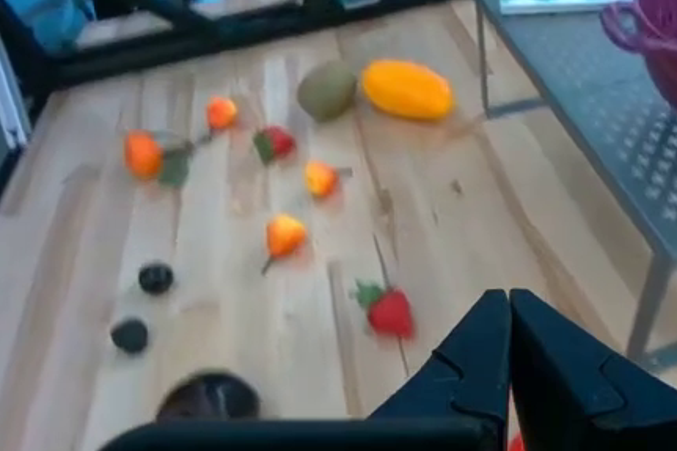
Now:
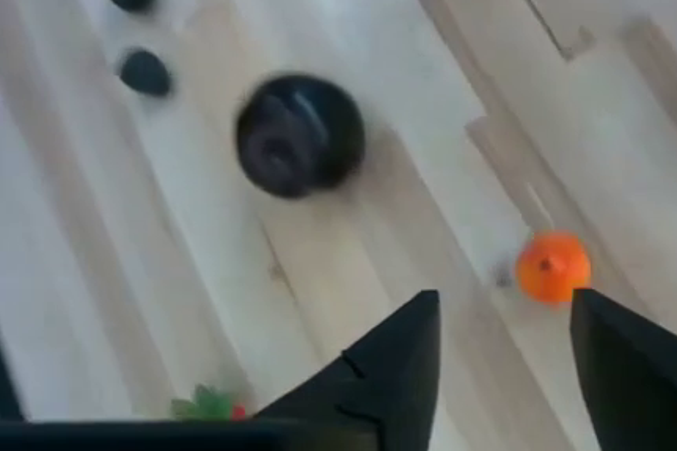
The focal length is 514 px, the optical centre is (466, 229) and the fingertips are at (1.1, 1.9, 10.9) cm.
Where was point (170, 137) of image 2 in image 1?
[118, 387]
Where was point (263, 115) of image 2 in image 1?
[189, 395]
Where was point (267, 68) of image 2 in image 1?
[216, 358]
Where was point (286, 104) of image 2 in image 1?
[208, 393]
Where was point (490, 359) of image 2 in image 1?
out of view
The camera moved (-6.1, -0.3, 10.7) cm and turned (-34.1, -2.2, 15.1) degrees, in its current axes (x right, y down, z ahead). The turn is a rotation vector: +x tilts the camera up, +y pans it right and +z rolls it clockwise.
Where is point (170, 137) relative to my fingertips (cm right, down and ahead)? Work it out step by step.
Same point in image 1: (118, 387)
Lens distortion: small, but there's too little parallax to triangulate reliably
Depth ~ 29.1 cm
Right of the camera ~ -16.9 cm
Down from the camera ~ -5.3 cm
Offset = (right, down, depth) - fingertips = (-16.9, -5.3, 29.1) - (1.1, 1.9, 10.9) = (-18.0, -7.2, 18.2) cm
Between the fingers? no
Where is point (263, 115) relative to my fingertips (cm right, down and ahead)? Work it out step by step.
Same point in image 1: (189, 395)
Lens distortion: small, but there's too little parallax to triangulate reliably
Depth ~ 21.9 cm
Right of the camera = (x - centre x) * depth / focal length = (263 - 466) * 21.9 / 514 = -8.6 cm
Down from the camera = (y - centre y) * depth / focal length = (115 - 229) * 21.9 / 514 = -4.9 cm
Offset = (right, down, depth) - fingertips = (-8.6, -4.9, 21.9) - (1.1, 1.9, 10.9) = (-9.7, -6.8, 11.0) cm
Between the fingers? no
